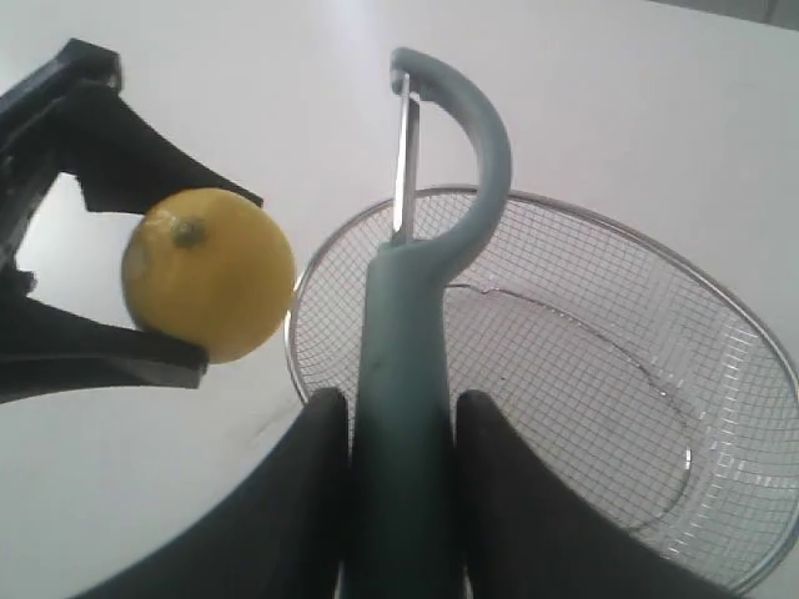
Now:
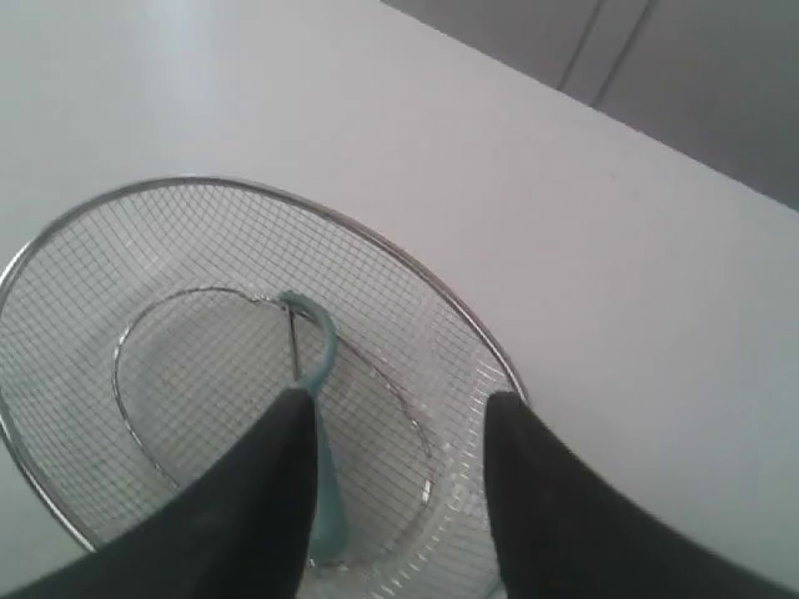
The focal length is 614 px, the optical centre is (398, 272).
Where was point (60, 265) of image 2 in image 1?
[329, 282]
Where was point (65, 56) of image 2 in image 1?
[296, 107]
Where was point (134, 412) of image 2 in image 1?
hidden
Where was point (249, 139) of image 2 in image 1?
[456, 146]
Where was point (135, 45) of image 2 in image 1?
[348, 84]
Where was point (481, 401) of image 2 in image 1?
[734, 366]
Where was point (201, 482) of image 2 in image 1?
on the gripper
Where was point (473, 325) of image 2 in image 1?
[715, 289]
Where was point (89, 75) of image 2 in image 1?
[317, 119]
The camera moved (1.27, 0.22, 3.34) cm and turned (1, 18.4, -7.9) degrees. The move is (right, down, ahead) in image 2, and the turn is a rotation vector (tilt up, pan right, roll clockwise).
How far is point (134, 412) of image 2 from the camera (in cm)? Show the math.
Same point in image 1: hidden, so can't triangulate
Estimated depth ≈ 36.5 cm
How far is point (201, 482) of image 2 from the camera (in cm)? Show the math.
Same point in image 1: it moves with the camera, so can't triangulate
Estimated depth ≈ 8.6 cm
